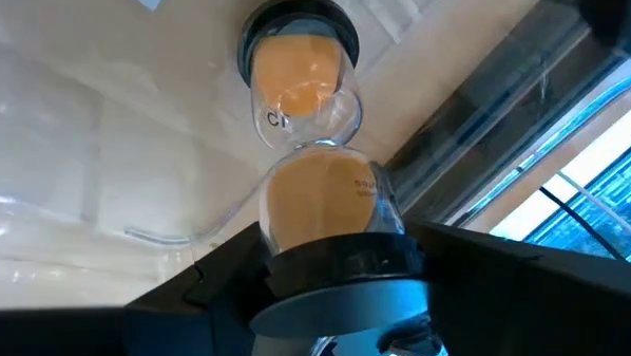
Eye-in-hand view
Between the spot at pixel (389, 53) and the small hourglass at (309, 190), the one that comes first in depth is the small hourglass at (309, 190).
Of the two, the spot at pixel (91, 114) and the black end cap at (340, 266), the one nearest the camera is the black end cap at (340, 266).
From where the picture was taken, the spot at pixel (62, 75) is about 117 mm away.
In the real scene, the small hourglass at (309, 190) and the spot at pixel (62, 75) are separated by 102 mm, point to point.
